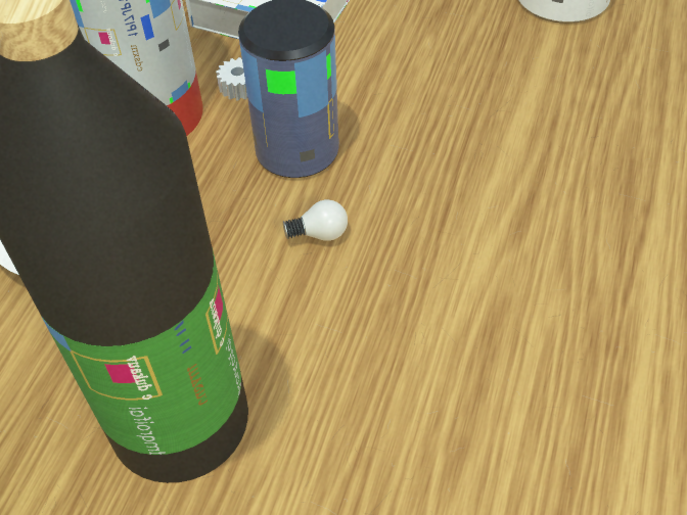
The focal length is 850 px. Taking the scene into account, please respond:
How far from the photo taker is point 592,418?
531 mm

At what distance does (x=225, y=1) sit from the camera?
744 mm

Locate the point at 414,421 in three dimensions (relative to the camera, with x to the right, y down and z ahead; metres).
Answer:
(0.044, 0.102, 0.532)

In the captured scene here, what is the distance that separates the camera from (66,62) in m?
0.301

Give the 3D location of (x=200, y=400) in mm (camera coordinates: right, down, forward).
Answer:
(-76, 76, 452)

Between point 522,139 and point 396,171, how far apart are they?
0.106m

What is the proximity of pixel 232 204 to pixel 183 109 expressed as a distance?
0.091 m

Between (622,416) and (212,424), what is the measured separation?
25.1cm

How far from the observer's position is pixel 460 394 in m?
0.542

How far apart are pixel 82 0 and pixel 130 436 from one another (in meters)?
0.297

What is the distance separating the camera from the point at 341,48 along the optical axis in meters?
0.753

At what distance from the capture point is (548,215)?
0.631m

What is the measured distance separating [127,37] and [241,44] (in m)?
0.085

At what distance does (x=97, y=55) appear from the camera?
318mm

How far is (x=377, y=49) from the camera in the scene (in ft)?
2.465

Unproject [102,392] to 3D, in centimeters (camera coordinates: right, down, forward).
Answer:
(-12.1, 6.8, 42.7)

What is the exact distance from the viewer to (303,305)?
58.7 centimetres
